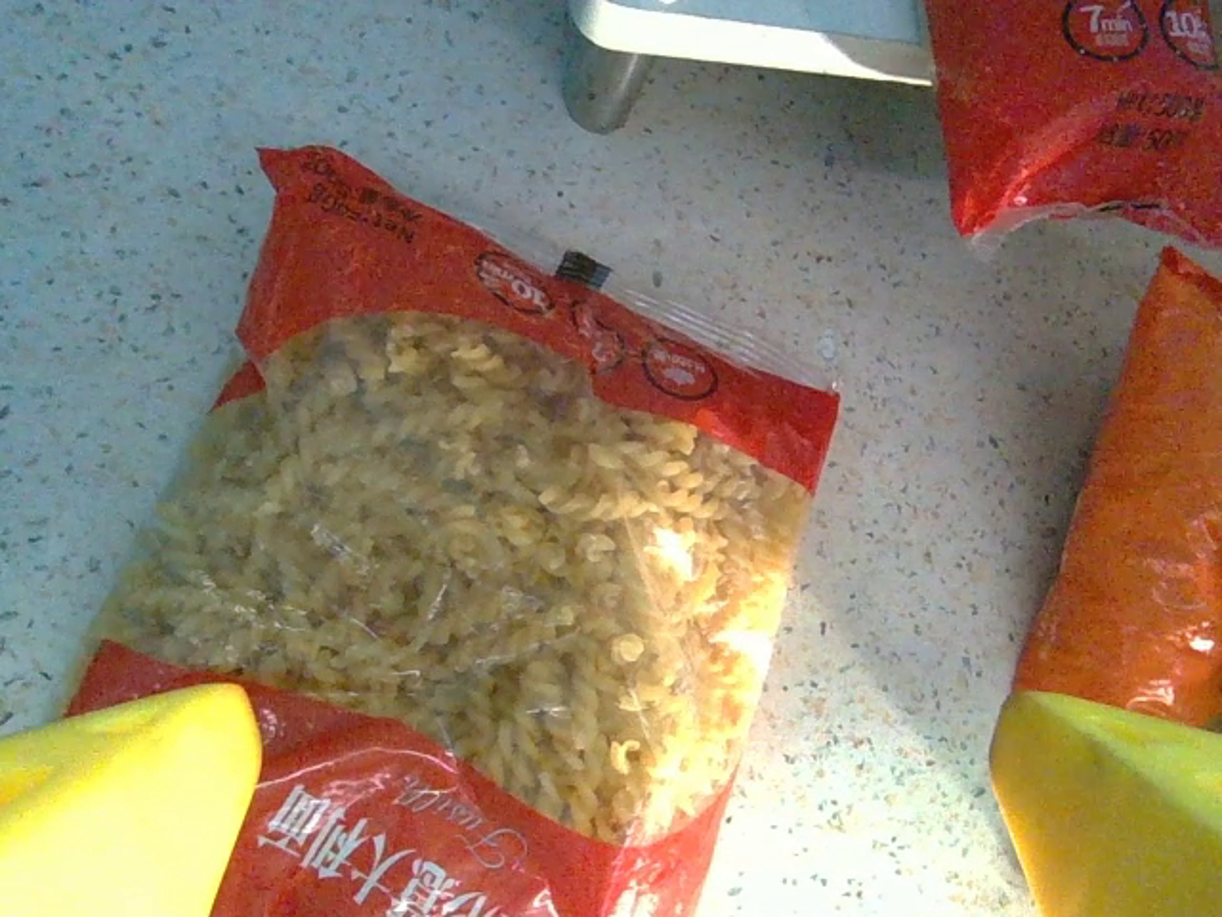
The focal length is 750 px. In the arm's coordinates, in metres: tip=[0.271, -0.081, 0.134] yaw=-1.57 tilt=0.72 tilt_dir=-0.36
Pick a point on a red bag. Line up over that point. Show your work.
Red bag: pixel (478, 556)
Where the gripper would land: (518, 673)
Error right in the image ≈ -0.010 m
Error up in the image ≈ 0.026 m
Image right, in the arm's axes = (cos(yaw), sin(yaw)) = (cos(-1.57), sin(-1.57)) = (0.001, -1.000)
Image up, in the arm's axes = (-sin(yaw), cos(yaw)) = (1.000, 0.001)
Move = error right × image right + error up × image up = -0.010 × (0.001, -1.000) + 0.026 × (1.000, 0.001) = (0.026, 0.010) m
Goal = tip + move = (0.271, -0.081) + (0.026, 0.010) = (0.297, -0.071) m
Distance to move = √(0.026² + 0.010²) = 0.028 m
Already lined up (within 0.02 m)? 0.028 ≥ 0.02, so no
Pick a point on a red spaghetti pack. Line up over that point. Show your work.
Red spaghetti pack: pixel (1081, 107)
Where the gripper would land: (518, 673)
Error right in the image ≈ 0.122 m
Error up in the image ≈ 0.131 m
Image right, in the arm's axes = (cos(yaw), sin(yaw)) = (cos(-1.57), sin(-1.57)) = (0.001, -1.000)
Image up, in the arm's axes = (-sin(yaw), cos(yaw)) = (1.000, 0.001)
Move = error right × image right + error up × image up = 0.122 × (0.001, -1.000) + 0.131 × (1.000, 0.001) = (0.131, -0.122) m
Goal = tip + move = (0.271, -0.081) + (0.131, -0.122) = (0.402, -0.203) m
Distance to move = √(0.131² + (-0.122)²) = 0.179 m
Already lined up (within 0.02 m)? 0.179 ≥ 0.02, so no
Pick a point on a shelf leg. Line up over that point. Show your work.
Shelf leg: pixel (608, 86)
Where the gripper would land: (518, 673)
Error right in the image ≈ 0.026 m
Error up in the image ≈ 0.171 m
Image right, in the arm's axes = (cos(yaw), sin(yaw)) = (cos(-1.57), sin(-1.57)) = (0.001, -1.000)
Image up, in the arm's axes = (-sin(yaw), cos(yaw)) = (1.000, 0.001)
Move = error right × image right + error up × image up = 0.026 × (0.001, -1.000) + 0.171 × (1.000, 0.001) = (0.171, -0.026) m
Goal = tip + move = (0.271, -0.081) + (0.171, -0.026) = (0.442, -0.107) m
Distance to move = √(0.171² + (-0.026)²) = 0.173 m
Already lined up (within 0.02 m)? 0.173 ≥ 0.02, so no
